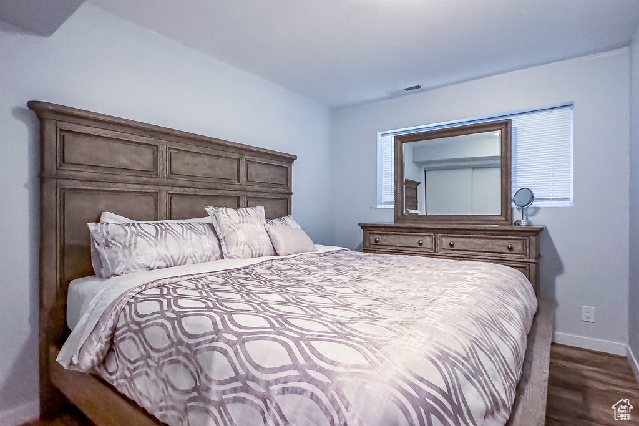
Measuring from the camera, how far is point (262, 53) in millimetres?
2686

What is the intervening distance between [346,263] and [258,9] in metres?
1.70

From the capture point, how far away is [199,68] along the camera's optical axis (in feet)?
8.76

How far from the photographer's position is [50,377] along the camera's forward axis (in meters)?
1.82

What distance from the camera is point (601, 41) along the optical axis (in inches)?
96.7

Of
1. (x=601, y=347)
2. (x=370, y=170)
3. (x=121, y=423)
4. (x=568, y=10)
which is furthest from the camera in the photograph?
(x=370, y=170)

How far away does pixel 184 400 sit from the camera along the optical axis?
97cm

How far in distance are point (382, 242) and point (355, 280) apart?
1.75 meters

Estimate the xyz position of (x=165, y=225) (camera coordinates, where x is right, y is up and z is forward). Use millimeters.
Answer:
(-931, -76, 2025)

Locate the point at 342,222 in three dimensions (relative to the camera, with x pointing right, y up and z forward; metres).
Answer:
(0.28, -0.12, 4.06)

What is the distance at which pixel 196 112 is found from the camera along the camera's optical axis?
265 cm

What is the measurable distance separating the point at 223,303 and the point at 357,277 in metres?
0.74

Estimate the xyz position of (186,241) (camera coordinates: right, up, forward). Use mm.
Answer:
(-811, -175, 2037)

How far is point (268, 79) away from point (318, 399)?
307cm

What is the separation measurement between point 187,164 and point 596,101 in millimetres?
3224

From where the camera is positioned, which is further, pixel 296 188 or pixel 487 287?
pixel 296 188

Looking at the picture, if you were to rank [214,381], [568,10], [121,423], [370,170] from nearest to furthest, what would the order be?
1. [214,381]
2. [121,423]
3. [568,10]
4. [370,170]

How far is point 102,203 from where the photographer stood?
80.3 inches

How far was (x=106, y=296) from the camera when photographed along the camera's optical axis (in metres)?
1.45

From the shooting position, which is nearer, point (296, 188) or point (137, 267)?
point (137, 267)

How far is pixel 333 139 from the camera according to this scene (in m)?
4.13

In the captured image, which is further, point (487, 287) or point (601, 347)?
point (601, 347)

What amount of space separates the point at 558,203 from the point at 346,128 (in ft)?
7.48
